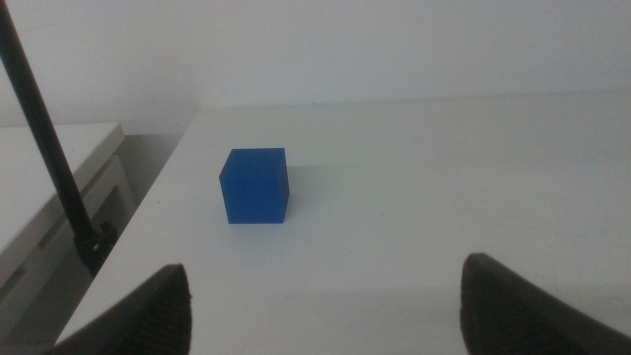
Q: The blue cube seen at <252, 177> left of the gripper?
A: Yes.
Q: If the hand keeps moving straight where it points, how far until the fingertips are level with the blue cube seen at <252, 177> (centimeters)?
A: 23.8
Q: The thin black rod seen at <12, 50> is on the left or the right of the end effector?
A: left
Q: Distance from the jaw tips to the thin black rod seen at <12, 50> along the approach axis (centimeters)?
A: 28.1
